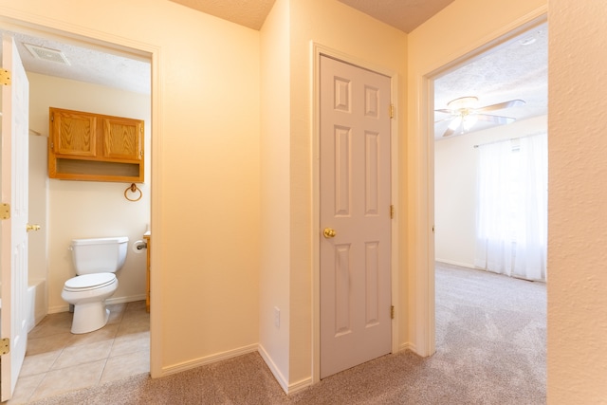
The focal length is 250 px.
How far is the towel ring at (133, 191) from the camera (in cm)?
290.0
